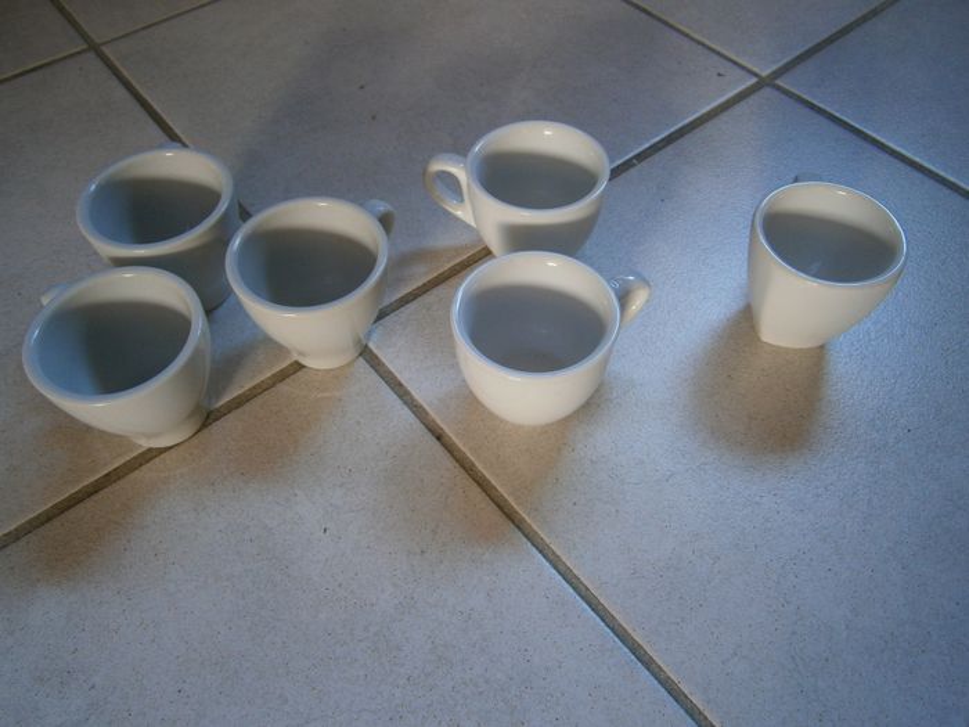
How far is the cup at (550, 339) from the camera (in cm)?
30.5
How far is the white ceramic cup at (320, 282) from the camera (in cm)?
32.5
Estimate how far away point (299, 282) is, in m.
0.295
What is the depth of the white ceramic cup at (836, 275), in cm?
33.0
